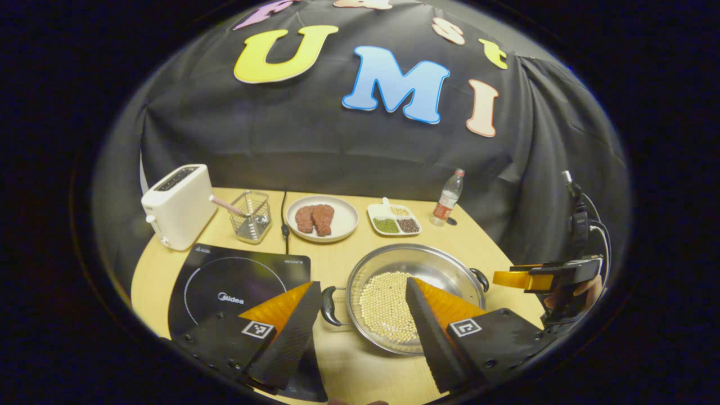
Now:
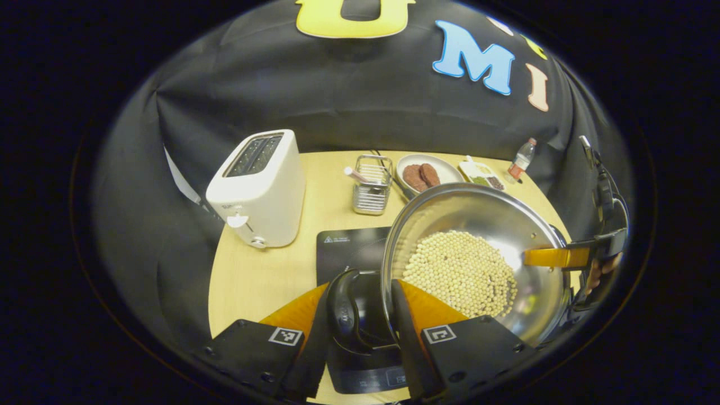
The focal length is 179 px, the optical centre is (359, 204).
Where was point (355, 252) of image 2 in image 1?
[208, 262]
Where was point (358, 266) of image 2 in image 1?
[205, 272]
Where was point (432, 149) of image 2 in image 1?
[340, 191]
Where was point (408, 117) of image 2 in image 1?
[313, 158]
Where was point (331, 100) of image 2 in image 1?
[248, 142]
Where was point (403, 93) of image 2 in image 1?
[306, 135]
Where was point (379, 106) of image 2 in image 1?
[286, 148]
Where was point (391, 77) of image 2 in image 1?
[296, 120]
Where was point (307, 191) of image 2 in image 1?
[214, 217]
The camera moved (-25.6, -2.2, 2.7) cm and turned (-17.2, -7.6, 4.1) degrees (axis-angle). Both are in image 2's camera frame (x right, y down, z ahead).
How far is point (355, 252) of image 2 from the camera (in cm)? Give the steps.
Same point in image 1: (208, 262)
Lens distortion: too large to triangulate
Depth: about 28.7 cm
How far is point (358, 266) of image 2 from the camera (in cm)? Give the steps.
Same point in image 1: (205, 272)
Lens distortion: too large to triangulate
Depth: about 26.9 cm
